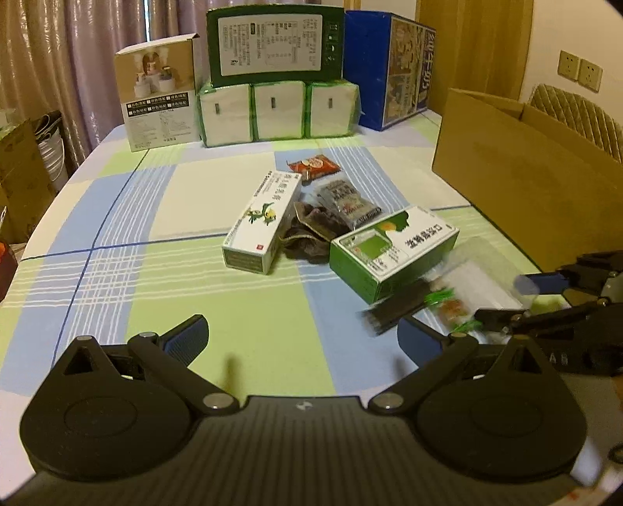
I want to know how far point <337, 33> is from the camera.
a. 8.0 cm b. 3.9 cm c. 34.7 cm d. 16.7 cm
c.
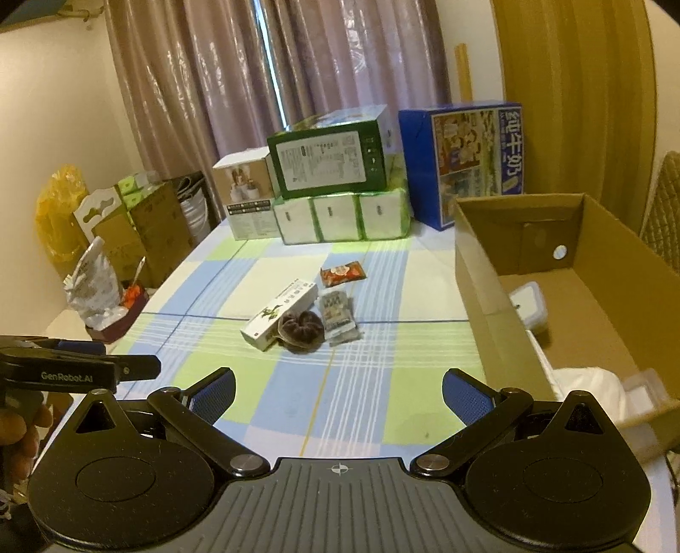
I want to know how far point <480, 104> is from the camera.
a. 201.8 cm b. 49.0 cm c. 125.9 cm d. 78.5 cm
b.
